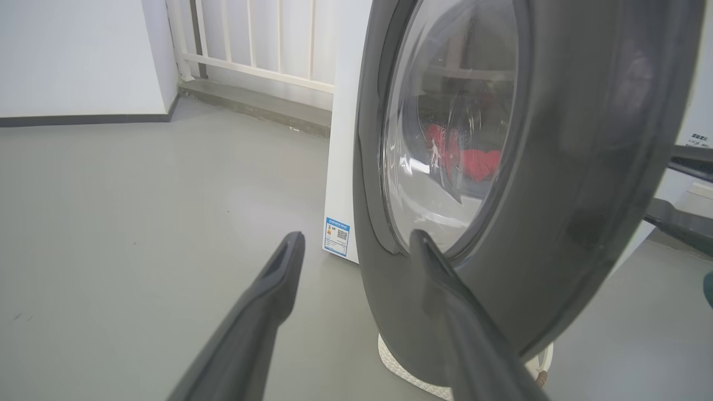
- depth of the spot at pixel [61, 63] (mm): 1195
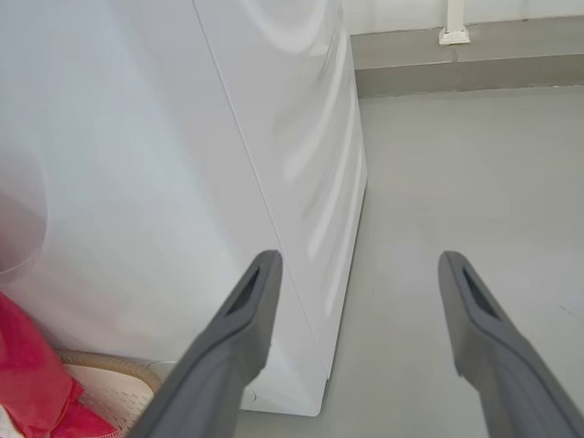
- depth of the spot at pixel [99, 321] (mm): 357
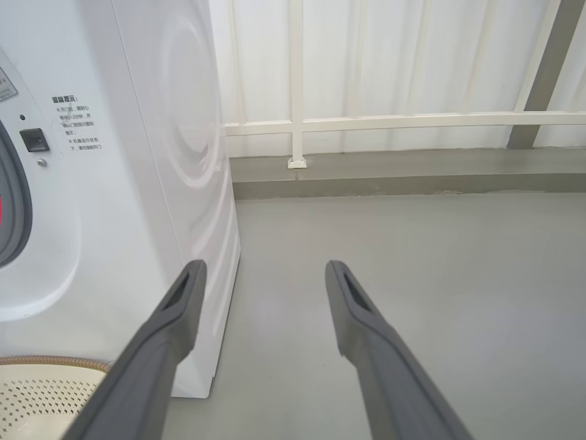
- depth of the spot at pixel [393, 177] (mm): 1182
